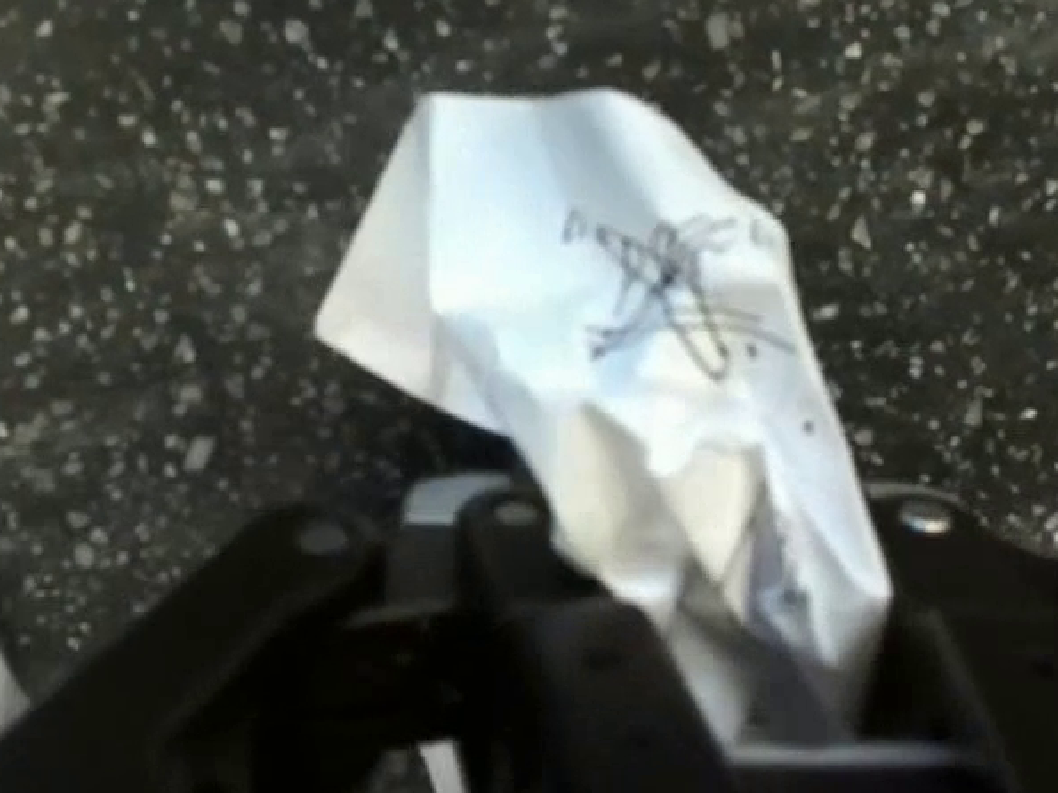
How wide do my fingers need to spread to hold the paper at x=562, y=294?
About 3.5 centimetres.
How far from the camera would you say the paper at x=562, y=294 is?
About 13.8 centimetres.
